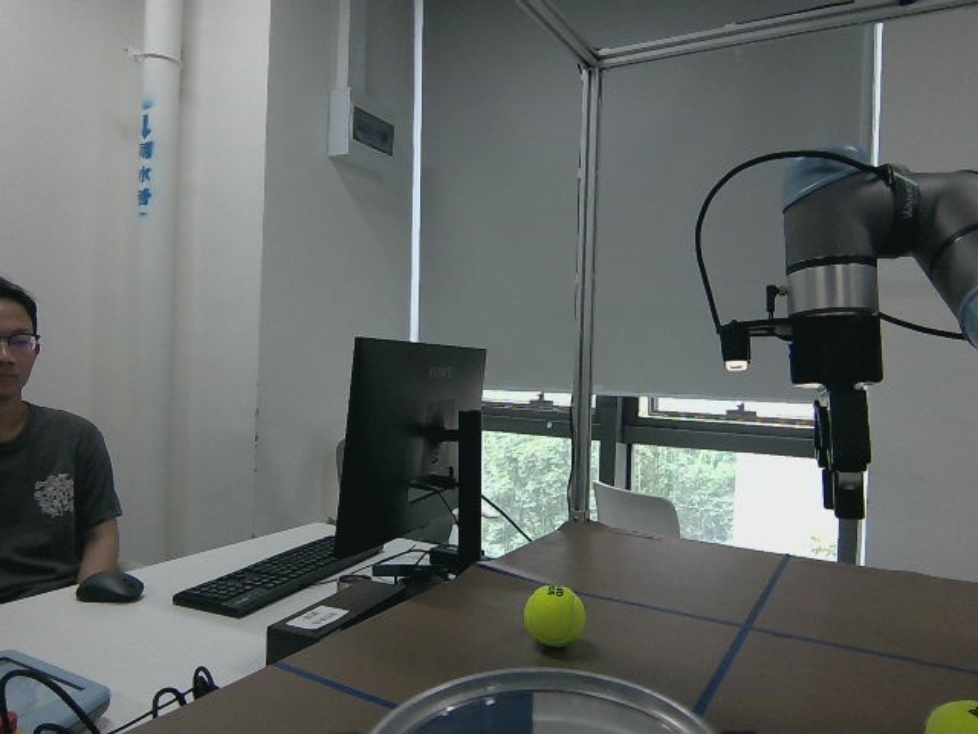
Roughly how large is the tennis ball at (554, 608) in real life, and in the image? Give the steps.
Physical size ≈ 6.4 cm
Edge pixels: (554, 586), (554, 647)
Size in the image = 647 - 586 = 61 px
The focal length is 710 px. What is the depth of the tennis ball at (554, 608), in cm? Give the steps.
Depth = focal length · physical size / size in the image = 710 · 6.4 / 61 = 74.5 cm
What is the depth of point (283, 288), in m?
2.372
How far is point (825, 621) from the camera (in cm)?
90.7
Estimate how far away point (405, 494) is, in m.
1.160
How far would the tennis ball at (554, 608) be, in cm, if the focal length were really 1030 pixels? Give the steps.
Depth = focal length · physical size / size in the image = 1030 · 6.4 / 61 = 108.1 cm
